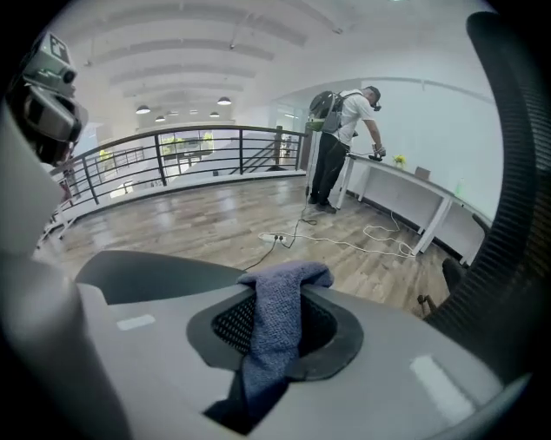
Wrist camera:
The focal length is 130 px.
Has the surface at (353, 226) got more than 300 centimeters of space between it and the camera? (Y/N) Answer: N
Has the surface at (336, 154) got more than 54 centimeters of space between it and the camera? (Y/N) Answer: Y
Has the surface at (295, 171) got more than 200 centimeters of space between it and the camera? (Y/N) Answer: Y
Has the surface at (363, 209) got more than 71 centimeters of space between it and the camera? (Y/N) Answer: Y
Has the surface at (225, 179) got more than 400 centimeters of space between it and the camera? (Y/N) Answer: N
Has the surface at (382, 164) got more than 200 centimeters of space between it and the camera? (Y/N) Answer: N
